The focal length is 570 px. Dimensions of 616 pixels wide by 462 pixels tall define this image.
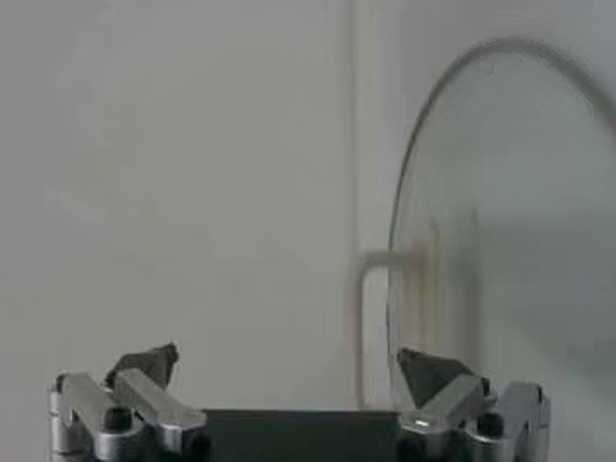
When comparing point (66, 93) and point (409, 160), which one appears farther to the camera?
point (66, 93)

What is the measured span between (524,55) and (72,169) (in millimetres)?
427

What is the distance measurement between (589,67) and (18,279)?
0.508 m

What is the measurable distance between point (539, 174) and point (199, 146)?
369 mm

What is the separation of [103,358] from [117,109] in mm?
243

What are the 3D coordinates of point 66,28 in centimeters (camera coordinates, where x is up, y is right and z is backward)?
(19.6, -23.5, -52.5)

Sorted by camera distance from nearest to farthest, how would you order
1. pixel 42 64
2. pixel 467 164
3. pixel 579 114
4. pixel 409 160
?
pixel 579 114 < pixel 467 164 < pixel 409 160 < pixel 42 64

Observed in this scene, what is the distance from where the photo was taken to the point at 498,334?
28.9cm

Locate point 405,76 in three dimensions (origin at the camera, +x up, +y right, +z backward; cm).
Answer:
(11.0, 6.9, -40.5)

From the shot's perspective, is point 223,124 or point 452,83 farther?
point 223,124

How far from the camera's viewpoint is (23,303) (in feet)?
1.734

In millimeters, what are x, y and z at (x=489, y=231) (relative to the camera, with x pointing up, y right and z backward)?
(0, 91, -292)

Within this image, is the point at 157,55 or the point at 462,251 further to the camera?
the point at 157,55

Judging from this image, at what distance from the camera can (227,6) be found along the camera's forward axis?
1.801ft

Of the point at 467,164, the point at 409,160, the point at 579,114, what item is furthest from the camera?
the point at 409,160

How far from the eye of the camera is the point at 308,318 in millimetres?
570

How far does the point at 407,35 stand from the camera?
1.306 feet

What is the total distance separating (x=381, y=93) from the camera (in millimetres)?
462

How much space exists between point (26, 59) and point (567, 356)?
1.703 ft

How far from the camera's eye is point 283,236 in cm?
56.4

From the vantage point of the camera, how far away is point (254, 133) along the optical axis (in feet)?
1.823

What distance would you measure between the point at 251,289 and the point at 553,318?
0.357 metres

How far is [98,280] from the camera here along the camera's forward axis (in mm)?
539
